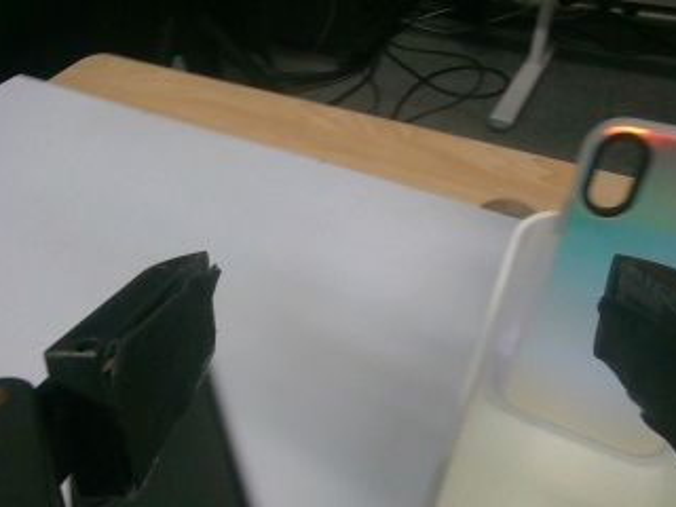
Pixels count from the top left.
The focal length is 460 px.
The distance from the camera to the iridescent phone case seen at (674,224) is 6in.
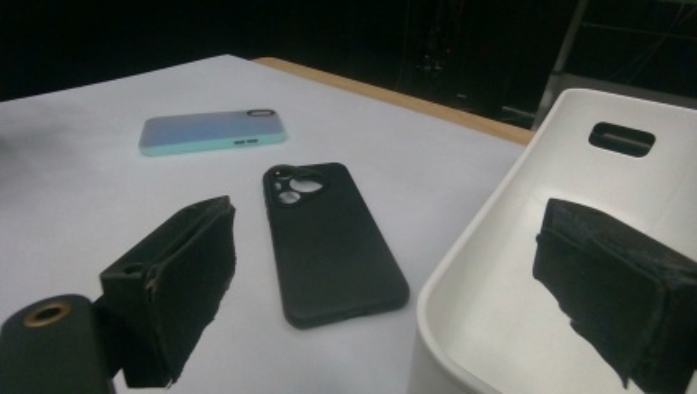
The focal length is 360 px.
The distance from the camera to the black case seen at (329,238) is 10in.
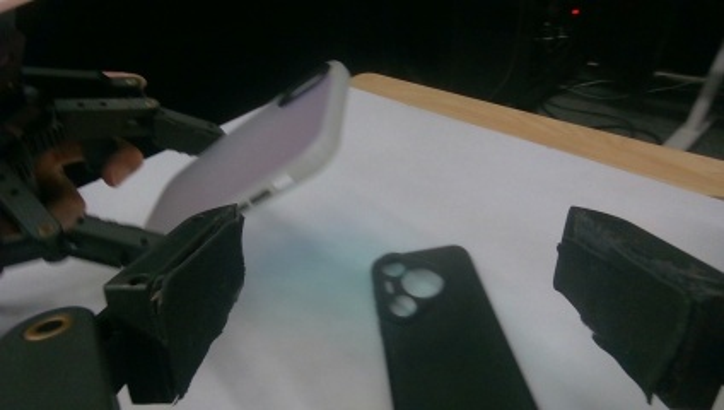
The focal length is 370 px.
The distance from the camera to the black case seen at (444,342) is 9in.
